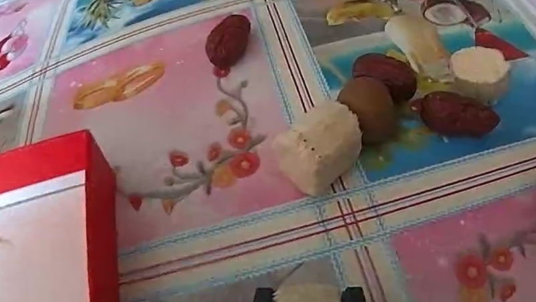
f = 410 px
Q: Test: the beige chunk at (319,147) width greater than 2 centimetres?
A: yes
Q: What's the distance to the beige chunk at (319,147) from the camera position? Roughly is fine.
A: around 13 centimetres
